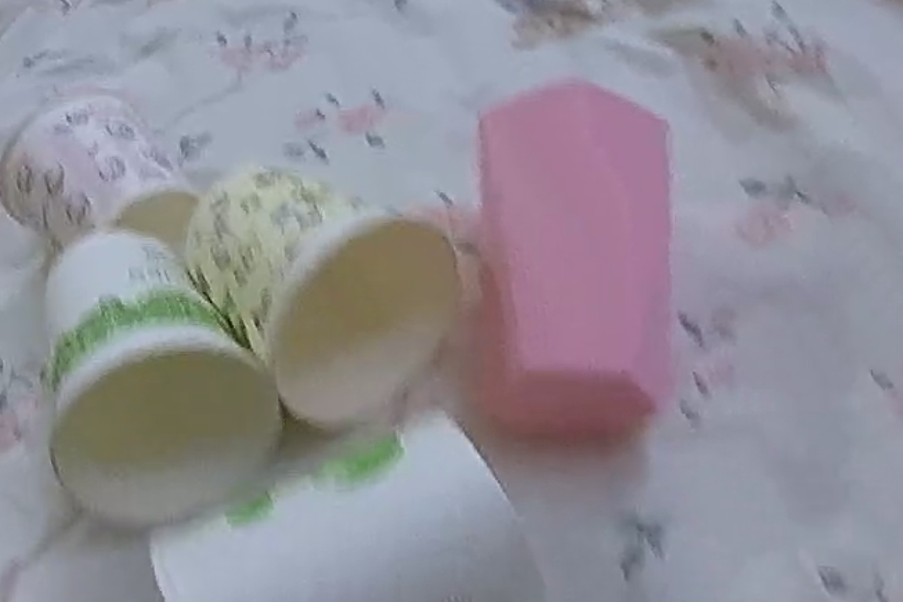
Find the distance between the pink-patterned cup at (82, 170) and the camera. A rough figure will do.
Around 29 cm
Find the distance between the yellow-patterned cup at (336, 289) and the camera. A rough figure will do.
Around 24 cm
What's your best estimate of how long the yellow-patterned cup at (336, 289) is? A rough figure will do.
Around 9 cm
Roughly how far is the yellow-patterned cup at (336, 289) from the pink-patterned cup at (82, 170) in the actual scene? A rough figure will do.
Around 12 cm
